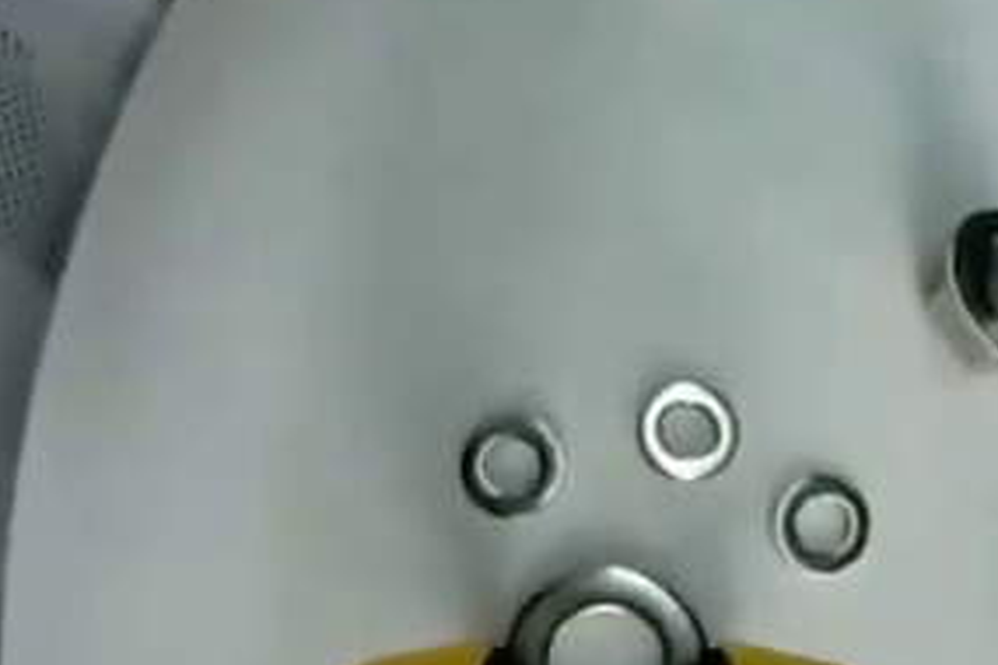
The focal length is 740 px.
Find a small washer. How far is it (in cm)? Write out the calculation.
Pixel: (684, 397)
Endpoints: (689, 383), (689, 481)
Size in pixels = 481 − 383 = 98 px
Real size ≈ 1.9 cm
Distance = focal length × real size ÷ size in pixels = 740 × 1.9 ÷ 98 = 14.3 cm
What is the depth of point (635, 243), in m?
0.157
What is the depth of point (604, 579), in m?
0.127
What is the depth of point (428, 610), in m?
0.128
